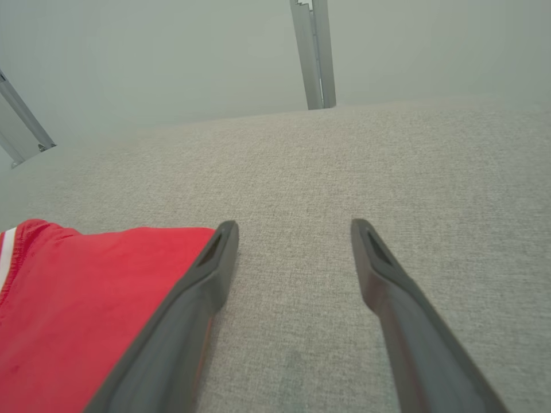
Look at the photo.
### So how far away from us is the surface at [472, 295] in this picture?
The camera is 150 millimetres from the surface at [472, 295].

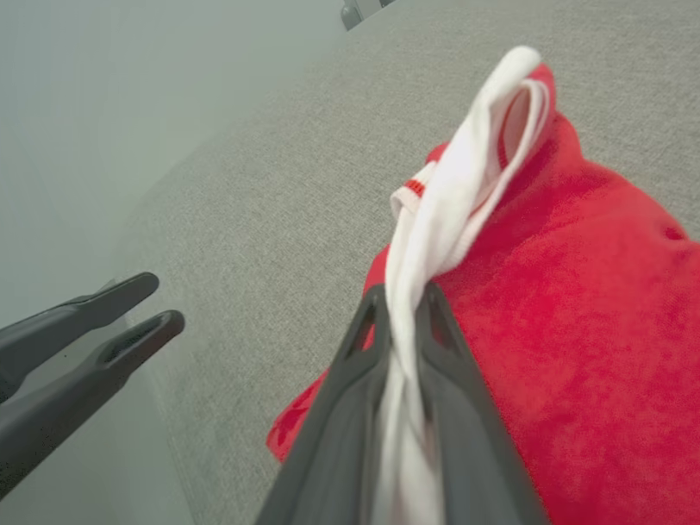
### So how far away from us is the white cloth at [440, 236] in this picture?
The camera is 99 millimetres from the white cloth at [440, 236].

